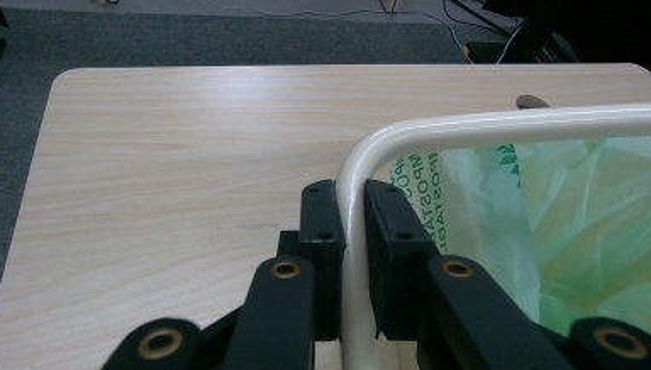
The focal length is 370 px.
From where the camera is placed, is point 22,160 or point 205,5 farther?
point 205,5

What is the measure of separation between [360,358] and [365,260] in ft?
0.071

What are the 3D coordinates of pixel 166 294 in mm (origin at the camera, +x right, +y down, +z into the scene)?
(-120, 83, 275)

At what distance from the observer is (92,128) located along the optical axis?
1.124ft

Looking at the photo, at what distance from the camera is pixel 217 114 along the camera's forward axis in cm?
37.8

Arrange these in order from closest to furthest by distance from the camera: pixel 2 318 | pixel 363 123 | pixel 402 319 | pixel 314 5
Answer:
1. pixel 402 319
2. pixel 2 318
3. pixel 363 123
4. pixel 314 5

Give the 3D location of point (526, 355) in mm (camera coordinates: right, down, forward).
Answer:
(27, 23, 49)

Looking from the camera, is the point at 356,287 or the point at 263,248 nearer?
the point at 356,287

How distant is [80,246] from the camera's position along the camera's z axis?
0.927 feet

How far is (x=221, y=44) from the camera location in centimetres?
140.0

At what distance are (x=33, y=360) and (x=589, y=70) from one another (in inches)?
28.10

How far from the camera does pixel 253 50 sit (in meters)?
1.416

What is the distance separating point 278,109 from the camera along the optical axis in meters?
0.395

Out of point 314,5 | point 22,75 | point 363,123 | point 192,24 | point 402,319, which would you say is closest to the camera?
point 402,319

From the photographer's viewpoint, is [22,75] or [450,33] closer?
[22,75]

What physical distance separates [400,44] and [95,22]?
1.206 m

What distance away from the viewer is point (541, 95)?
0.489m

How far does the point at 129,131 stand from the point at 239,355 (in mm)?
354

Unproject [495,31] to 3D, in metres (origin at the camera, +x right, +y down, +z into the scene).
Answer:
(0.821, -0.740, 1.777)

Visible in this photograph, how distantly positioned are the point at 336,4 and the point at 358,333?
71.89 inches

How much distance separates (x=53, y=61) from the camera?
1.205m

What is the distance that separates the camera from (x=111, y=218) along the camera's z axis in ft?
0.980

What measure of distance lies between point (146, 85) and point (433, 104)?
32.3 cm
